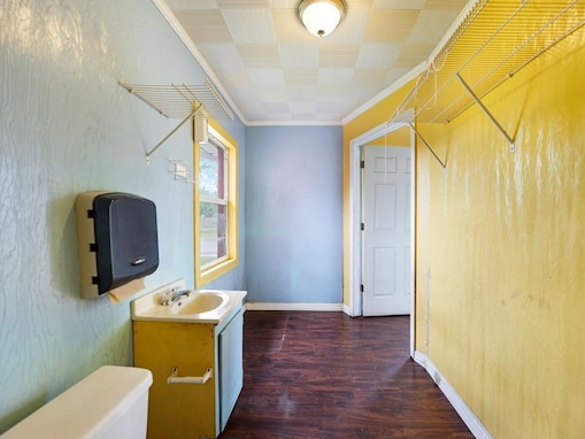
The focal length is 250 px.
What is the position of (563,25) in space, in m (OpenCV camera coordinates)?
(0.97, -0.69, 0.85)

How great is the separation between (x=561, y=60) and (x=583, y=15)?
13 cm

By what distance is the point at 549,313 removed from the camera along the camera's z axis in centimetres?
89

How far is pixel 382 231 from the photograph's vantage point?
2963 millimetres

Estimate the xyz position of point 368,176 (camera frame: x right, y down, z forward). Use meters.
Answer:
(0.92, -0.51, 2.97)

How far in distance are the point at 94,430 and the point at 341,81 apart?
262 centimetres

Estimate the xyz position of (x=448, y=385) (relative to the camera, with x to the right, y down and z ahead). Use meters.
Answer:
(1.05, 1.11, 1.59)

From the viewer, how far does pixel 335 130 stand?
3246 millimetres

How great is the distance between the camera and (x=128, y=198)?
3.80 ft

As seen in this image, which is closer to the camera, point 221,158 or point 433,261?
point 433,261

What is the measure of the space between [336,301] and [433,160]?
2.10m

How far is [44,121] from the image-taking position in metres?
0.92

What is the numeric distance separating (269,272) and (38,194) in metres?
2.64

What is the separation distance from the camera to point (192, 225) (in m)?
1.97

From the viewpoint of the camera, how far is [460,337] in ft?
4.88

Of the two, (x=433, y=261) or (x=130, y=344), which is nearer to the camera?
(x=130, y=344)

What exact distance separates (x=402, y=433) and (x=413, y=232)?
1381 mm

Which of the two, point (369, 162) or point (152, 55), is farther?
point (369, 162)

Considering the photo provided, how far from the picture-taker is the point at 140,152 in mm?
1407

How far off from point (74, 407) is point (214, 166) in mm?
2287

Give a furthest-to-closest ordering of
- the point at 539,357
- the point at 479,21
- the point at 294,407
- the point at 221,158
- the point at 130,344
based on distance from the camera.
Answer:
the point at 221,158
the point at 294,407
the point at 130,344
the point at 479,21
the point at 539,357

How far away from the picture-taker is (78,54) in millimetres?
1053

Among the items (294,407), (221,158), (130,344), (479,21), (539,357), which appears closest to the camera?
(539,357)
